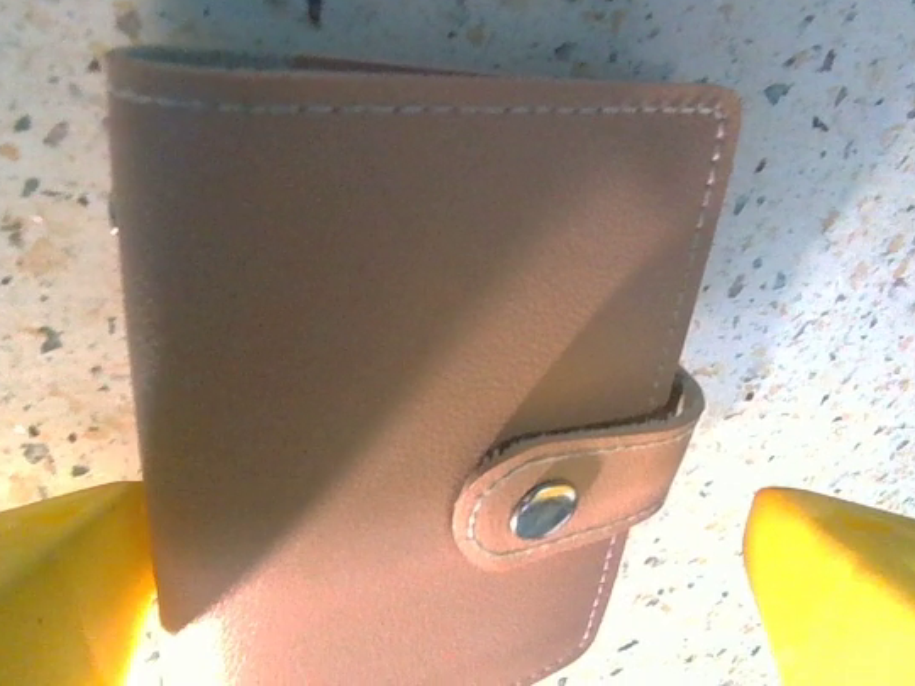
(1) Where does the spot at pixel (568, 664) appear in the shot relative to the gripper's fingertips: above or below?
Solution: Below
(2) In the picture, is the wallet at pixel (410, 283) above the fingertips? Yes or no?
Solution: Yes
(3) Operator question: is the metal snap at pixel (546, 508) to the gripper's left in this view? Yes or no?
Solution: No
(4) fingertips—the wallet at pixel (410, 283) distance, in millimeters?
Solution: roughly 40 millimeters
